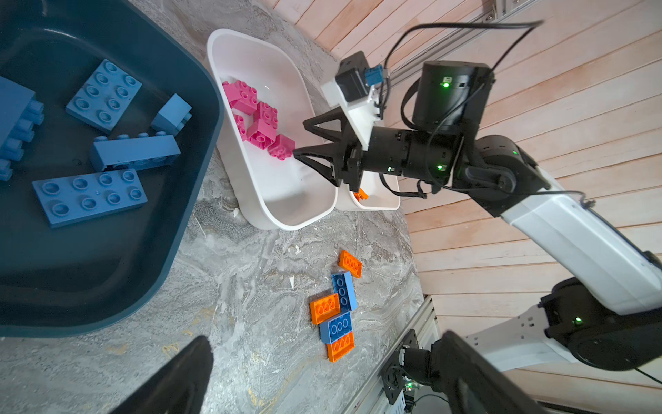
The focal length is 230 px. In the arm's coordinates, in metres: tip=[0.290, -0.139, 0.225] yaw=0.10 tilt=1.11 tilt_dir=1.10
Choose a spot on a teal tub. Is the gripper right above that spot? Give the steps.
Teal tub: pixel (107, 258)
Going straight down, the gripper lands at: (160, 329)
Error right in the picture ≈ -0.056 m
Error up in the picture ≈ 0.056 m
Picture right, in the arm's axes = (cos(yaw), sin(yaw)) = (cos(0.10), sin(0.10)) = (0.995, 0.100)
Picture up, in the arm's axes = (-sin(yaw), cos(yaw)) = (-0.100, 0.995)
Move = error right · picture right + error up · picture up = -0.056 · (0.995, 0.100) + 0.056 · (-0.100, 0.995) = (-0.061, 0.050) m
Goal = tip + move = (0.290, -0.139) + (-0.061, 0.050) = (0.229, -0.089) m
Length of the move = √((-0.061)² + 0.050²) = 0.079 m
Lined up (within 0.02 m)? 0.079 ≥ 0.02, so no
